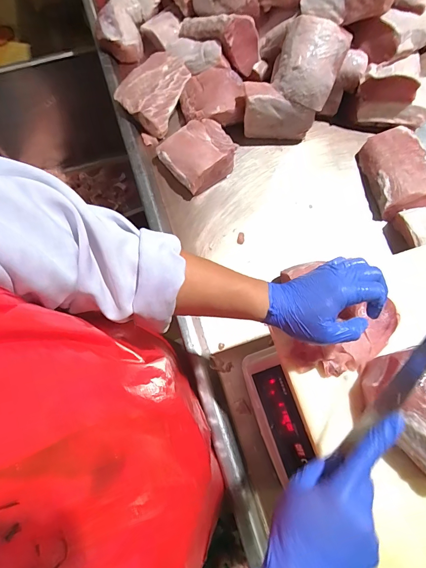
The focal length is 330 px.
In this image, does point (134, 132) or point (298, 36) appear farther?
point (134, 132)

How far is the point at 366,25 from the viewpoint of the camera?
25.13 inches

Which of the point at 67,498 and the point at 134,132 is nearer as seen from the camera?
the point at 67,498

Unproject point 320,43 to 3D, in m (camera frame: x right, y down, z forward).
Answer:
(0.207, -0.462, 0.623)

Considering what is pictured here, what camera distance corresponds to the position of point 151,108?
0.735 m

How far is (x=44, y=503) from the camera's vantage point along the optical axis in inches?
7.20

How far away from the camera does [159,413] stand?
312 millimetres

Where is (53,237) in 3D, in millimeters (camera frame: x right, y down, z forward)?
(-141, -41, 288)

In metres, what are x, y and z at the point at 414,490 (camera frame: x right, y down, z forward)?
(0.234, 0.239, 0.377)

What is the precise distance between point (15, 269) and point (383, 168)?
69.6 centimetres

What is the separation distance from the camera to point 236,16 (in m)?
0.689

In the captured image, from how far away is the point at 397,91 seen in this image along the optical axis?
2.217 ft

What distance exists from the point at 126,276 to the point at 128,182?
4.148ft

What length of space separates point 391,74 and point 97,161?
124.1 centimetres

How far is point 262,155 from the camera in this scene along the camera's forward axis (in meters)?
0.749

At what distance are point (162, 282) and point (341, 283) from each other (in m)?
0.194

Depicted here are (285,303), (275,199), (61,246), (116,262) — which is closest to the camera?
(61,246)

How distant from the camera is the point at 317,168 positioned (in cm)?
72.9

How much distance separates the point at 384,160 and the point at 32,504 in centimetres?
76.9

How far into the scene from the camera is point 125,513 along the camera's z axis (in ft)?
0.739

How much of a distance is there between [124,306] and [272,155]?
566mm

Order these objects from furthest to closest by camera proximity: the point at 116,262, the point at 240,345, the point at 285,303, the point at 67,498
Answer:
the point at 240,345, the point at 285,303, the point at 116,262, the point at 67,498
